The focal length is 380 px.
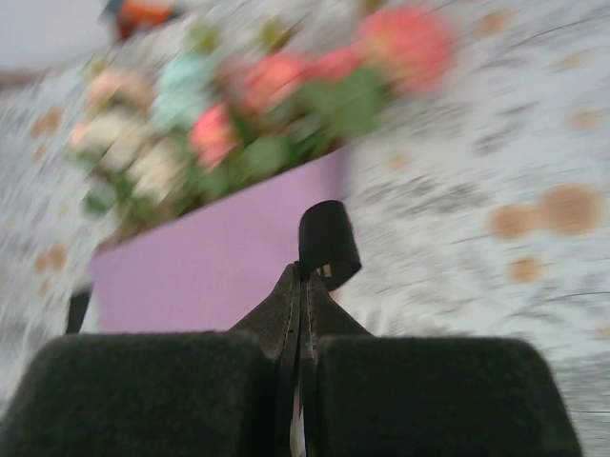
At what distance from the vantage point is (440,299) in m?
0.32

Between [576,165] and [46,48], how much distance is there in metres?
0.65

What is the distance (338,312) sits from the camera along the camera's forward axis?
9.6 centimetres

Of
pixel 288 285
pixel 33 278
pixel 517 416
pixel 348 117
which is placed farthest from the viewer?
pixel 33 278

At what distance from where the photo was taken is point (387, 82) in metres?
0.28

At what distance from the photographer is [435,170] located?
321mm

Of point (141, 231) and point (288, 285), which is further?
point (141, 231)

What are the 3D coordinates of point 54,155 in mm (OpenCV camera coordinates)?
(-370, -105, 545)

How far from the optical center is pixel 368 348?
0.03m

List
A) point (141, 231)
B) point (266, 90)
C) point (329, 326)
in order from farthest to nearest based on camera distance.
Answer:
point (141, 231) → point (266, 90) → point (329, 326)

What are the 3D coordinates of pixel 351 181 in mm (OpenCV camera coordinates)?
(42, -43, 352)

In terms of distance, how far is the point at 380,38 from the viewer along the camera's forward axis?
271 millimetres

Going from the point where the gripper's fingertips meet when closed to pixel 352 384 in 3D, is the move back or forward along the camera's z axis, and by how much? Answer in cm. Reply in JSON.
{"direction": "back", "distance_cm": 11.7}

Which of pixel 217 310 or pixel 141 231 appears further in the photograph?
pixel 141 231

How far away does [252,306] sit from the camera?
1.165 ft

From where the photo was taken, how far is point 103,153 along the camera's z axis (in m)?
0.40

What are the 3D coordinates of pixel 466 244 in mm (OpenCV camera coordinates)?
(132, 14, 309)

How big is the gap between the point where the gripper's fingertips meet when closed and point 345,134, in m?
0.20

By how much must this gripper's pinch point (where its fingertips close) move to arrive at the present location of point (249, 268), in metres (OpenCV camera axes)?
(-0.053, 0.020, 0.207)

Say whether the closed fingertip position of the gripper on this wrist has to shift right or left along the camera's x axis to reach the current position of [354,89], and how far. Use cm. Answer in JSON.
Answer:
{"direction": "right", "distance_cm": 3.8}

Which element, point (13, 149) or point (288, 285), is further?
point (13, 149)

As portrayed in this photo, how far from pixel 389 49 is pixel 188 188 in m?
0.24

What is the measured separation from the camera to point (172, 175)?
0.39 m

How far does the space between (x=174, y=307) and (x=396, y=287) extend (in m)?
0.22

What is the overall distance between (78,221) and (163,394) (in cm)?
57.5

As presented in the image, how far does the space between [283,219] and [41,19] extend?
417mm

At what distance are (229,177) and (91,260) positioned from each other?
0.20m
